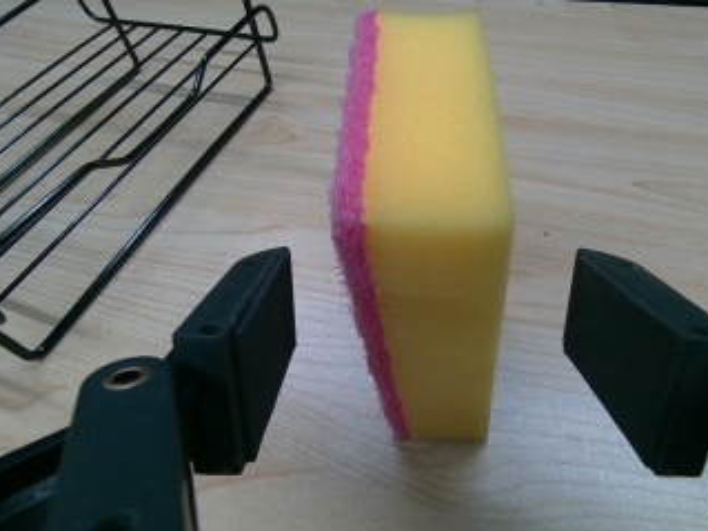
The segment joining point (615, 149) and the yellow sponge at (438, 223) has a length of 20.0 centimetres.
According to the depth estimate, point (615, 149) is 22.8 centimetres from the camera.
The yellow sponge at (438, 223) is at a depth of 7.4 centimetres.
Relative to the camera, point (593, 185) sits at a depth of 21.6 centimetres.
